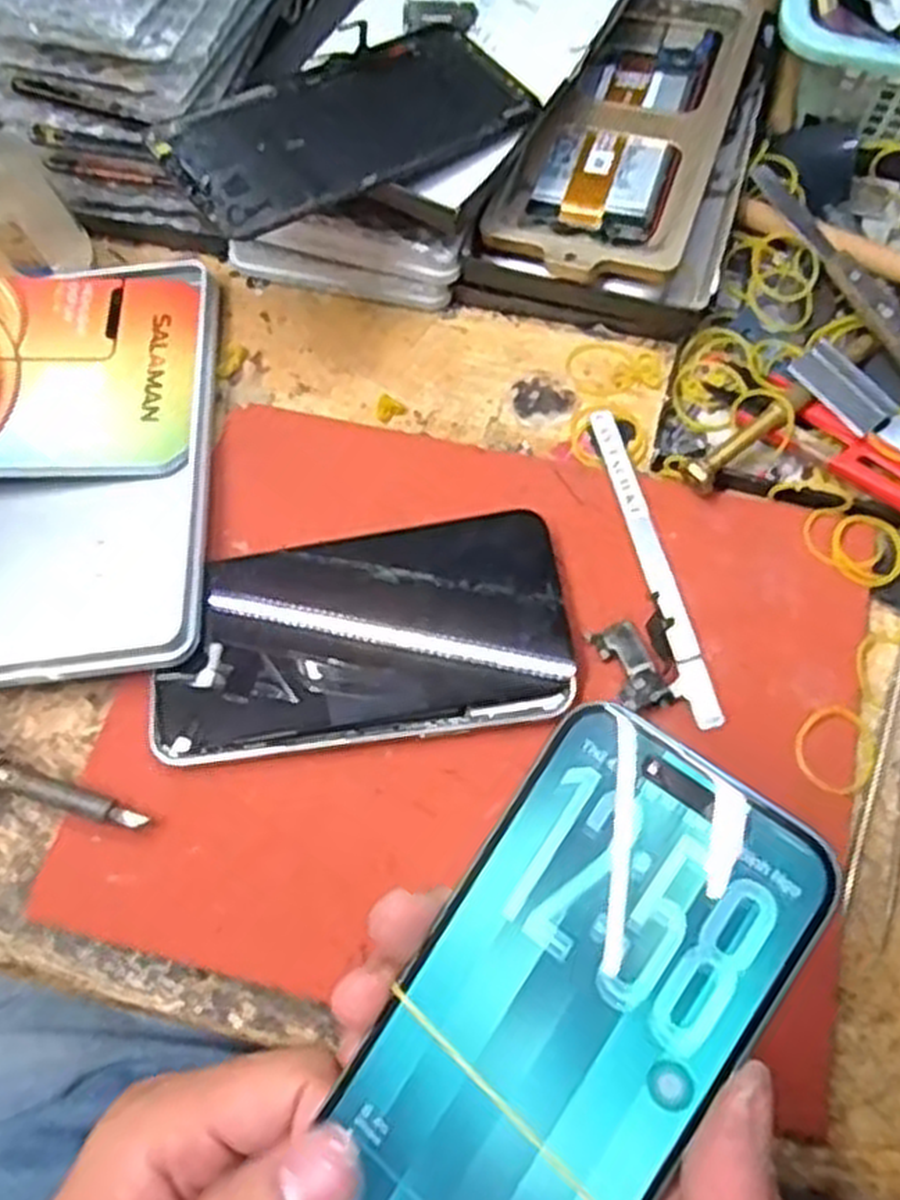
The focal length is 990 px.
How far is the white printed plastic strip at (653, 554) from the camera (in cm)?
35.9
